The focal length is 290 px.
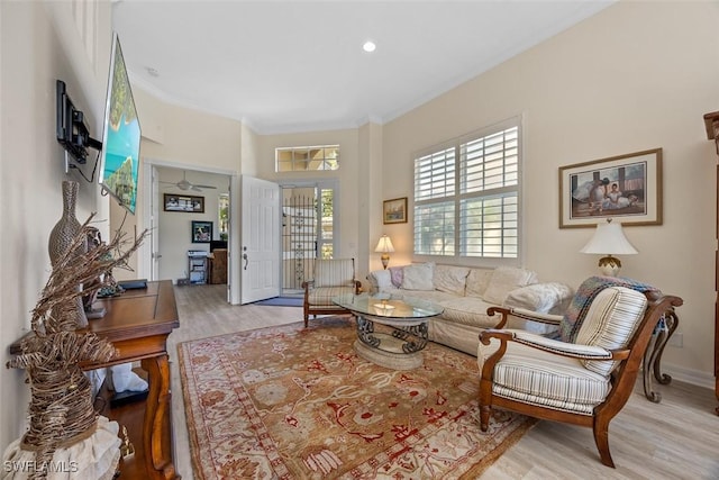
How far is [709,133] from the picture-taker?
78.6 inches

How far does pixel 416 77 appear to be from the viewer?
3992mm

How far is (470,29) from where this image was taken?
121 inches

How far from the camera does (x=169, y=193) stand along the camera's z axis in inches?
291

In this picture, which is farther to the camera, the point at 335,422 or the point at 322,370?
the point at 322,370

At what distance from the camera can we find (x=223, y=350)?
2988 millimetres

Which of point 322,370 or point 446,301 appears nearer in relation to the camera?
point 322,370

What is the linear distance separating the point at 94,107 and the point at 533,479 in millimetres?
3422

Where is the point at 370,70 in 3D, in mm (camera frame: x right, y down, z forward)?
(142, -2252, 3828)

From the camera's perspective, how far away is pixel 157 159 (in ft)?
14.3

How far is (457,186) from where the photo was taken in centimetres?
407

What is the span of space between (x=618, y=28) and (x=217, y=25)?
12.8 ft

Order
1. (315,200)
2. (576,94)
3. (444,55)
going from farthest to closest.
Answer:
(315,200) > (444,55) > (576,94)

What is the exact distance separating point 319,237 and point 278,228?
82cm

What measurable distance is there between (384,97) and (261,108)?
2090 millimetres

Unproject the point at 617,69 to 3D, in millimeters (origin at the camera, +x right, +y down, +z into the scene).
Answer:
(2382, -1578, 2664)

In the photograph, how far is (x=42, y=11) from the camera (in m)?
1.15

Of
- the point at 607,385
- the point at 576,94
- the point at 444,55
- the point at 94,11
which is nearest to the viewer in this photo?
the point at 607,385

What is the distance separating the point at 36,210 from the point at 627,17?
441 centimetres

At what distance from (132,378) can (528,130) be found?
4312 mm

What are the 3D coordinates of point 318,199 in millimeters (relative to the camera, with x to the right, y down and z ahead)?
(-799, -788, 5621)

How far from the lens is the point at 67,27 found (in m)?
1.47

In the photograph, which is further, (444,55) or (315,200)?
(315,200)
